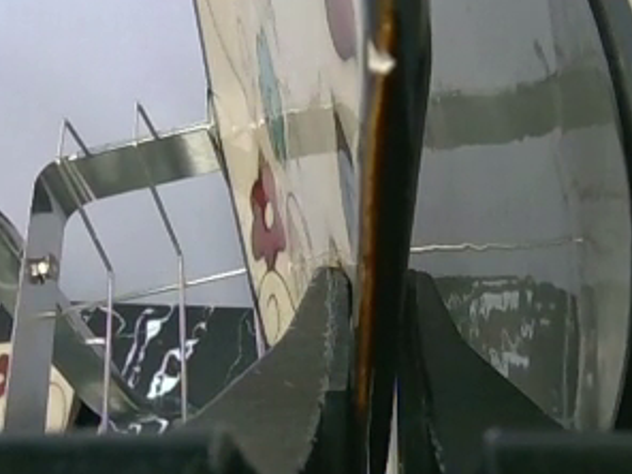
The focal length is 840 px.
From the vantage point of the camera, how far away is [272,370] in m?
0.098

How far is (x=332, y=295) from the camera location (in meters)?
0.127

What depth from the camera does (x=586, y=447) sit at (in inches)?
1.34

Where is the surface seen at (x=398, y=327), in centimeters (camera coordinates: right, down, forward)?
(1.1, 1.2, 11.5)

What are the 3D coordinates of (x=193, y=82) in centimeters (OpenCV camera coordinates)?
(-7.9, -10.2, 54.9)

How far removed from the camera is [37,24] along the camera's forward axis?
20.89 inches

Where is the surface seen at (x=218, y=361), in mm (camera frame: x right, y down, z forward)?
(-81, 104, 725)

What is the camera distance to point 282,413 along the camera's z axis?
0.281 ft

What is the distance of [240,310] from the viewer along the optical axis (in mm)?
755

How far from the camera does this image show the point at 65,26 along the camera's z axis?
52.8 centimetres

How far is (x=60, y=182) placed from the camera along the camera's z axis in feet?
1.145

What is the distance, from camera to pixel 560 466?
3.4cm

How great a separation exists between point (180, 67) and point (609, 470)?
529mm

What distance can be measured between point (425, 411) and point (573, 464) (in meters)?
0.052
